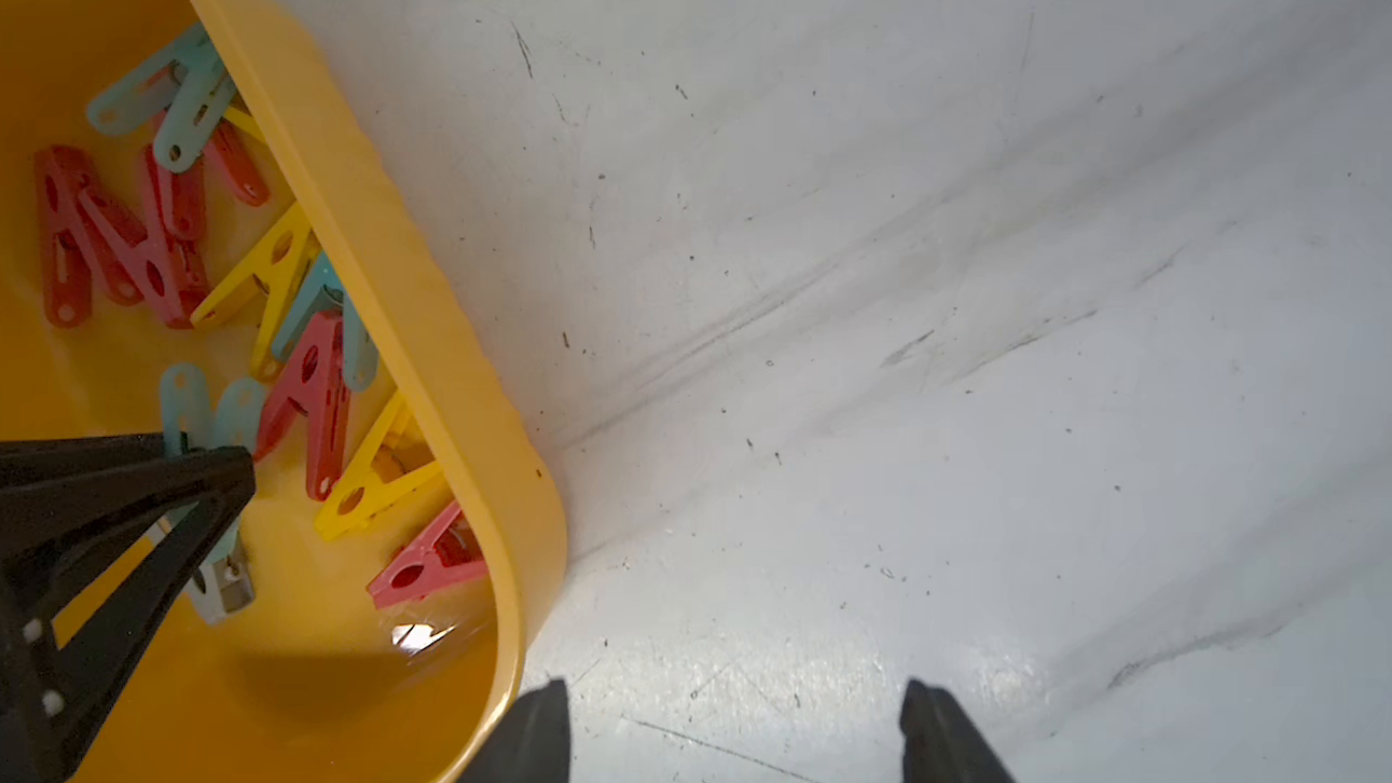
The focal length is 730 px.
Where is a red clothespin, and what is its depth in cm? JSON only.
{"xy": [312, 389], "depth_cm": 22.7}
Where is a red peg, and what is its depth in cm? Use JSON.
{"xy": [74, 255], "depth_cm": 24.9}
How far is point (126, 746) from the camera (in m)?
0.219
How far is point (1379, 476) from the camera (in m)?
0.199
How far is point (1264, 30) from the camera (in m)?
0.199
